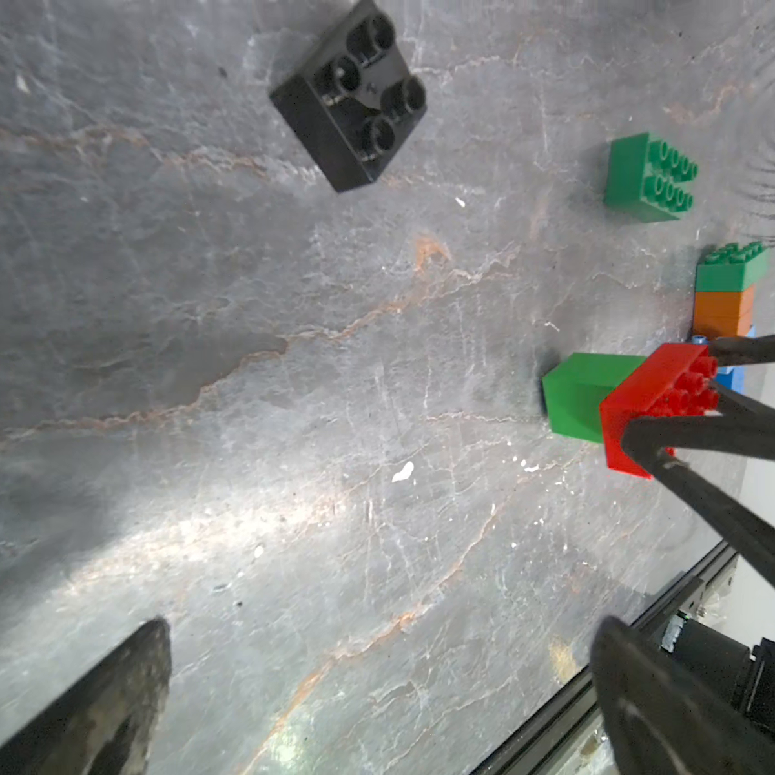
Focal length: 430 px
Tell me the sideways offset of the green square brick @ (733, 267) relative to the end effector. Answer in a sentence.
For the fingers to line up with the green square brick @ (733, 267), the hand should shift 271 mm right.

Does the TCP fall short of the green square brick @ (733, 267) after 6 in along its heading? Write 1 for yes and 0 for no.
1

